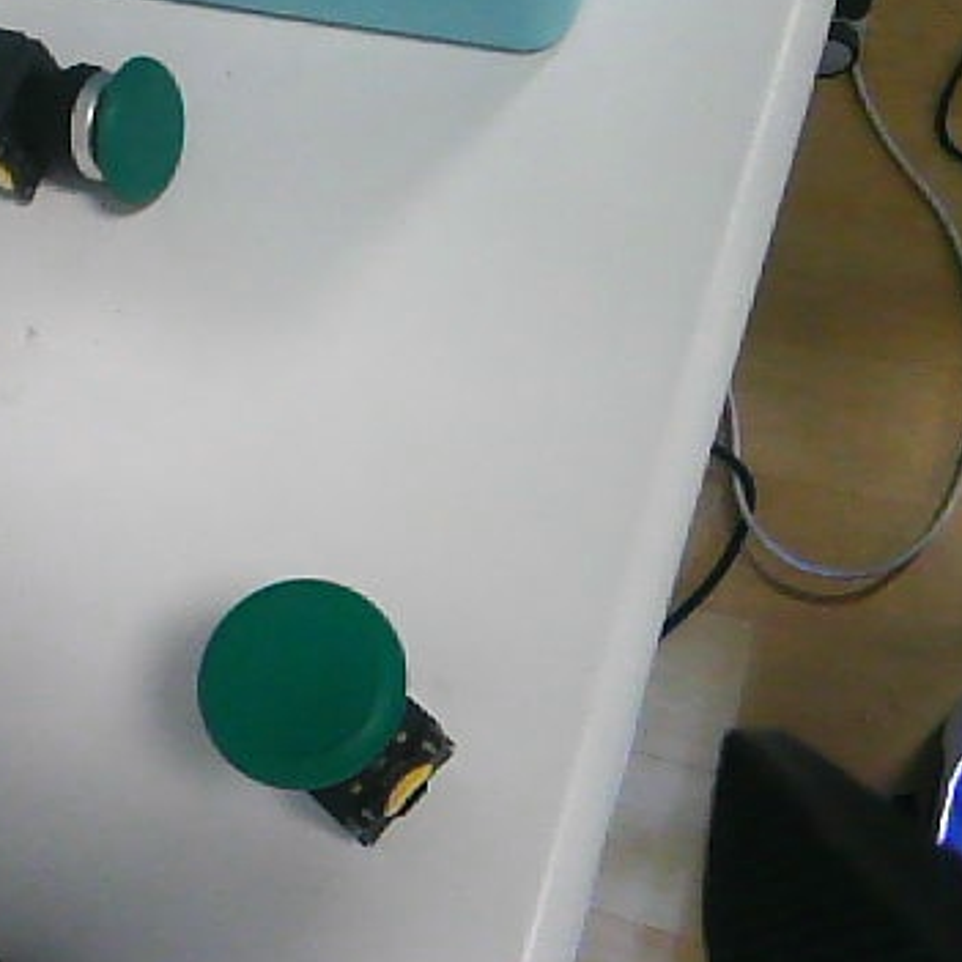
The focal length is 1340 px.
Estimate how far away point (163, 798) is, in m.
0.31
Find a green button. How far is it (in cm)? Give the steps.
Location: (302, 661)
Edge pixels: (301, 579), (301, 787)
Size in pixels = 787 - 579 = 208 px
Physical size ≈ 3.7 cm
Distance from the camera = focal length * physical size / size in pixels = 1340 * 3.7 / 208 = 23.8 cm
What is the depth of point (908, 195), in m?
1.18
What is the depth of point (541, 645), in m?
0.31
